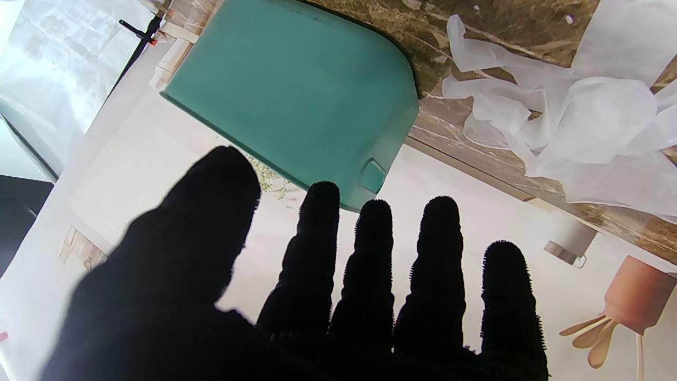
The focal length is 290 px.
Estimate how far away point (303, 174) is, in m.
0.233
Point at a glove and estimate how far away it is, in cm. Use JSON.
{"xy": [582, 116], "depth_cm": 17.2}
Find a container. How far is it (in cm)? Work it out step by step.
Location: (295, 96)
Edge pixels: (257, 160), (350, 20)
Size in pixels = sqrt((350 - 257)**2 + (160 - 20)**2) = 168 px
True size ~ 14.4 cm
Depth = focal length * true size / size in pixels = 290 * 14.4 / 168 = 24.9 cm
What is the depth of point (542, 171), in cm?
25.4
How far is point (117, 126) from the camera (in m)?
0.920
